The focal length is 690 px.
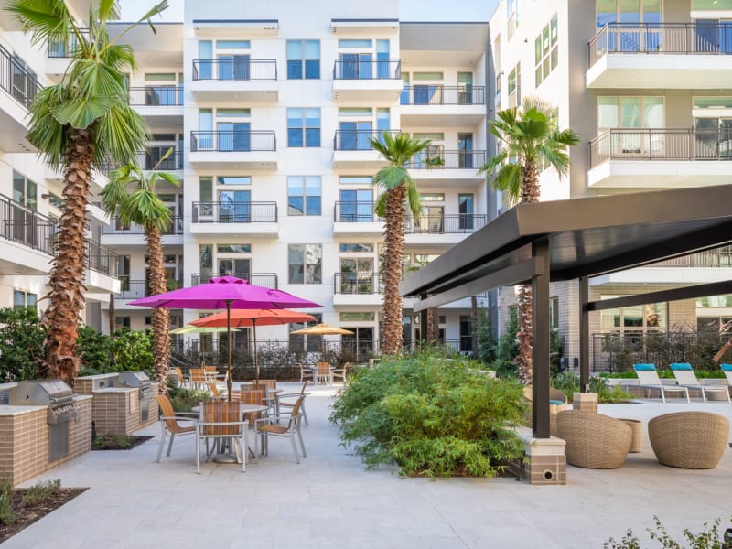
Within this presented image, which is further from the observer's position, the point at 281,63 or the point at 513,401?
the point at 281,63

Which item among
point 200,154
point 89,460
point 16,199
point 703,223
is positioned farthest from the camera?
point 200,154

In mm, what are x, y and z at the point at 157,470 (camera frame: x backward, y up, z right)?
(-8784, -2504, -2657)

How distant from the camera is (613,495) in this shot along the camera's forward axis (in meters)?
7.51

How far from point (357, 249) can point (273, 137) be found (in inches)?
259

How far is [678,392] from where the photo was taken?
19725mm

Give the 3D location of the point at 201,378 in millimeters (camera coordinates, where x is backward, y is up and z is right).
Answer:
(-21450, -3231, -5112)

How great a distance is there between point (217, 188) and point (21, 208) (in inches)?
655

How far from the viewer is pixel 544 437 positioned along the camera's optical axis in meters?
8.07

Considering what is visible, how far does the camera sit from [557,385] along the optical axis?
704 inches

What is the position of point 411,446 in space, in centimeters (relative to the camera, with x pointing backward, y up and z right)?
(-835, -207, 54)

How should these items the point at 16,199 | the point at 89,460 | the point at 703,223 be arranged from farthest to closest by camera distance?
the point at 16,199, the point at 89,460, the point at 703,223

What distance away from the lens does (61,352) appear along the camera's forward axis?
10.0 m

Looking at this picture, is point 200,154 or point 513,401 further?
point 200,154

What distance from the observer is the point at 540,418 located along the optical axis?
8.06 metres

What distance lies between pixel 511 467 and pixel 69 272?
6872mm

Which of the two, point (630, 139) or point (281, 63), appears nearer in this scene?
point (630, 139)

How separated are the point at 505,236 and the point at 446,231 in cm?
2666

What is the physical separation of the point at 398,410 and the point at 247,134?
25936 mm

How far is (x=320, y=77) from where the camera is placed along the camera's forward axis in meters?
33.0

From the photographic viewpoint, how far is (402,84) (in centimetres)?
3237

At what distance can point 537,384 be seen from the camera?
7989mm

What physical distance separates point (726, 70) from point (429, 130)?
617 inches
